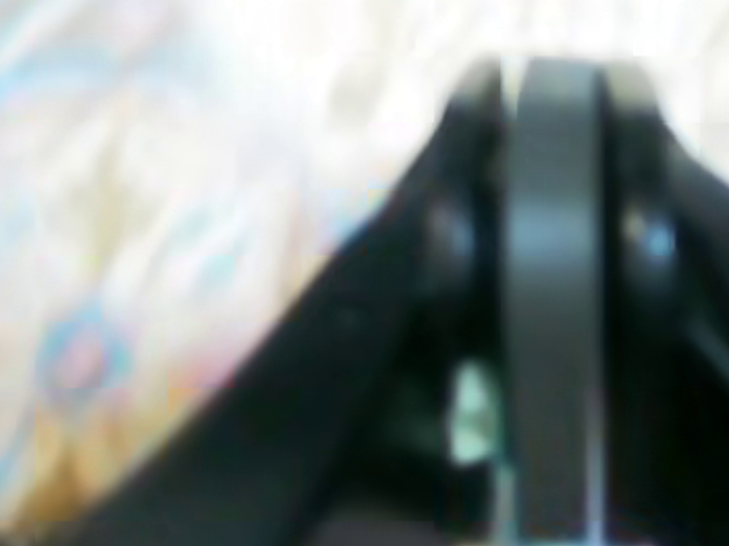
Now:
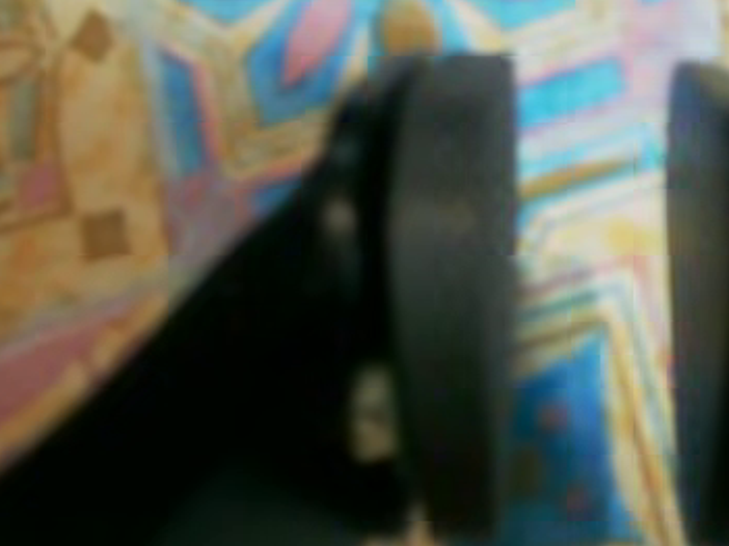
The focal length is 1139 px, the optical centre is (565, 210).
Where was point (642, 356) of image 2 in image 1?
out of view
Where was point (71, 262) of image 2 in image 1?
out of view
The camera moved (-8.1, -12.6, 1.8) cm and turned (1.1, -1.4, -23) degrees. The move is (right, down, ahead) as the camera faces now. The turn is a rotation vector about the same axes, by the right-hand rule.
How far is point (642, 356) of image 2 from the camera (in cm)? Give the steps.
Same point in image 1: out of view, so can't triangulate
Estimated depth ~ 16.6 cm
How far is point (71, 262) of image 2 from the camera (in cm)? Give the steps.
Same point in image 1: out of view, so can't triangulate
Estimated depth ~ 17.7 cm
